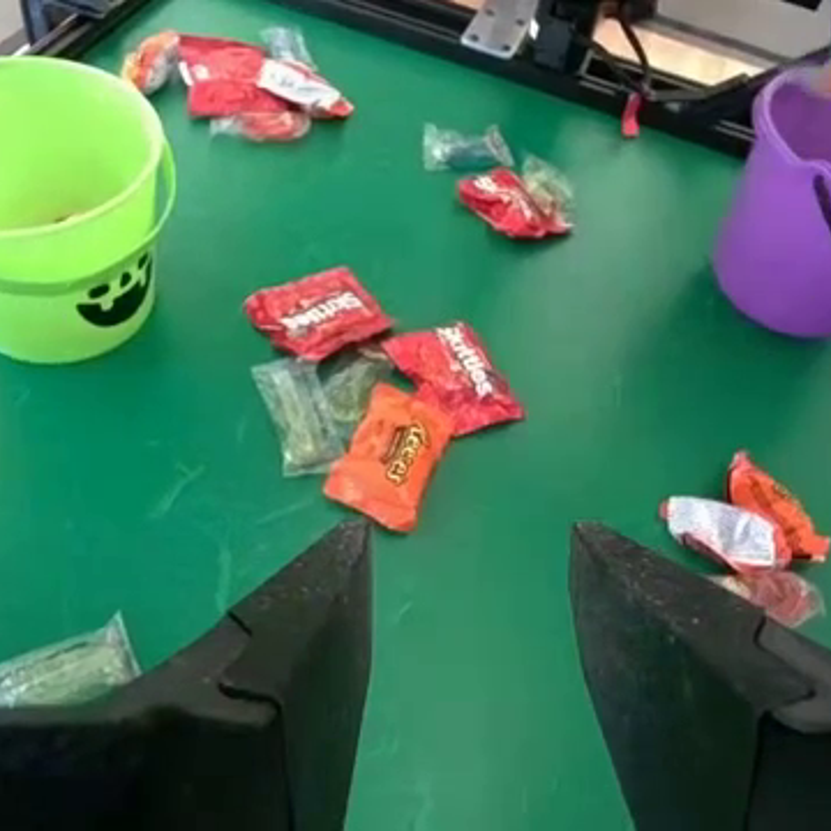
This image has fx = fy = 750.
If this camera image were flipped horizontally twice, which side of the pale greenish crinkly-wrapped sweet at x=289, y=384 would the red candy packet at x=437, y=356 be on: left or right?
Right.
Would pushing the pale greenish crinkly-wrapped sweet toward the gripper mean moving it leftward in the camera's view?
No.
